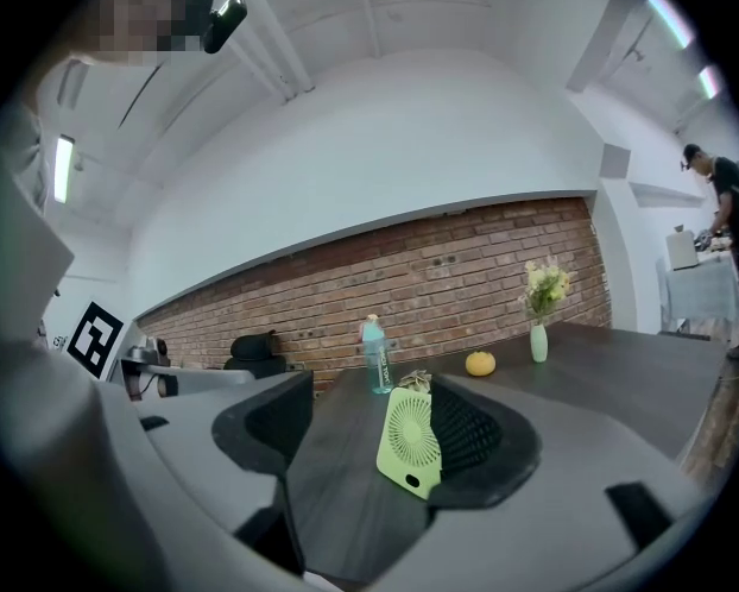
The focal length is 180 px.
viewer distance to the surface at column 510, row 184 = 636 mm
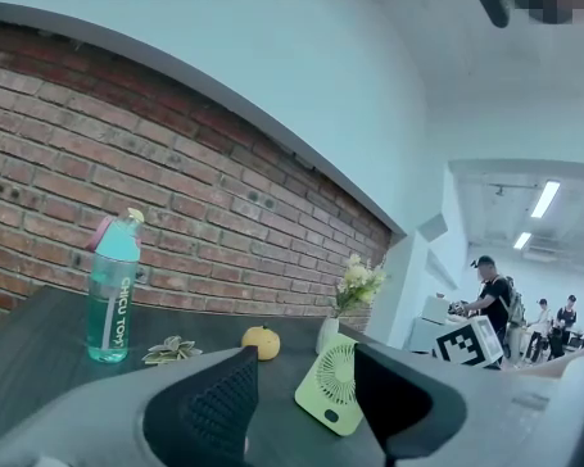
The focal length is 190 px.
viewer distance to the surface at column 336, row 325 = 553 mm
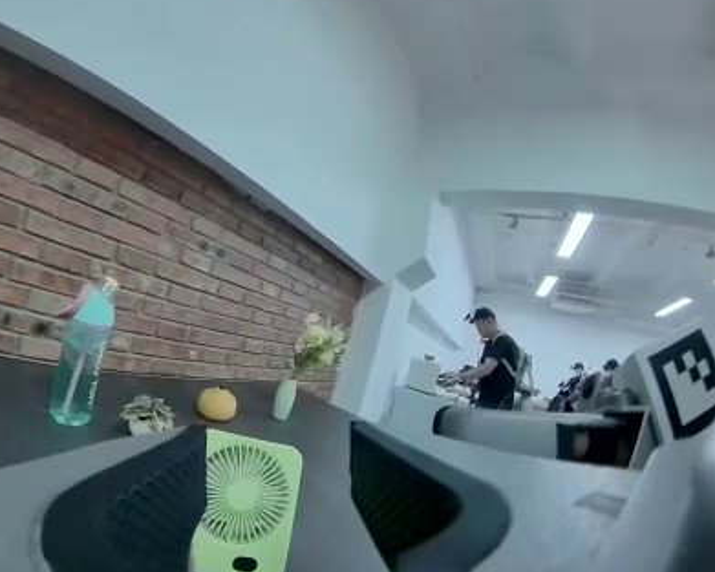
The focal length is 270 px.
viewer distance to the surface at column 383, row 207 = 1614 mm
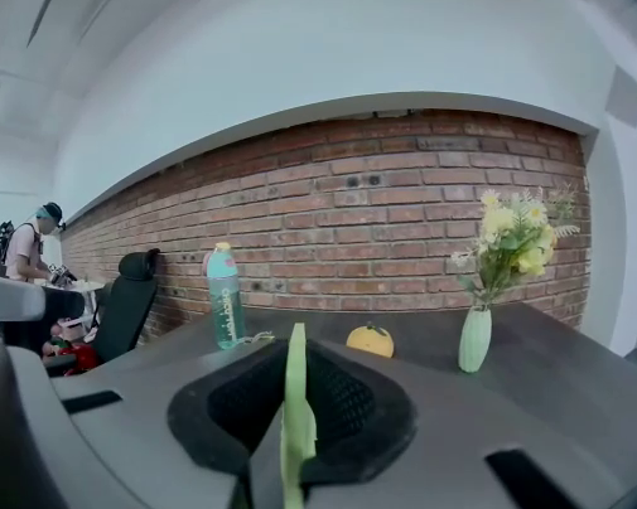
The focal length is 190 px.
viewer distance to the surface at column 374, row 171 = 601 mm
